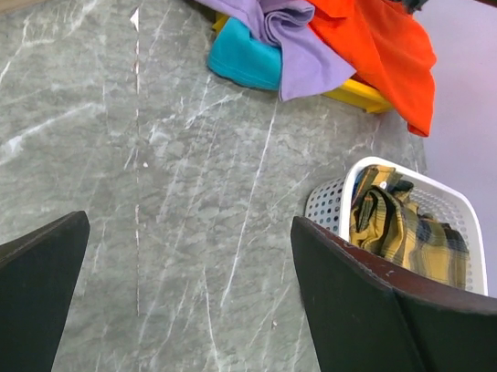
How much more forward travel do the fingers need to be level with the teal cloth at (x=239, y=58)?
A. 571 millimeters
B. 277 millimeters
B

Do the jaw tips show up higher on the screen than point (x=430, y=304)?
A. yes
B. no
A

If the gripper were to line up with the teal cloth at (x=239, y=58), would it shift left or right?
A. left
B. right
B

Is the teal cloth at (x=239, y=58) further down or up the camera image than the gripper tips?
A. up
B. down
A

